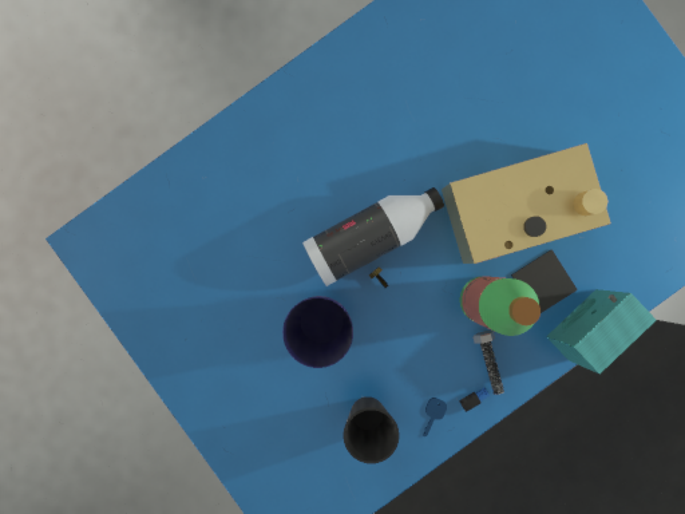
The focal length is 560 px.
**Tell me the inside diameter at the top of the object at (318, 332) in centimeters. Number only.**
7.9

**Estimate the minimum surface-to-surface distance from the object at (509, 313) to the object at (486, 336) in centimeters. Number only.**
0.9

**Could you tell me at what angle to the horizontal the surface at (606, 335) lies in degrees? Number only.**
0

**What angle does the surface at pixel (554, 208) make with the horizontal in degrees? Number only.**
0

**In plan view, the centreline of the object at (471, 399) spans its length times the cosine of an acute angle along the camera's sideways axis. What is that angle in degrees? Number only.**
31

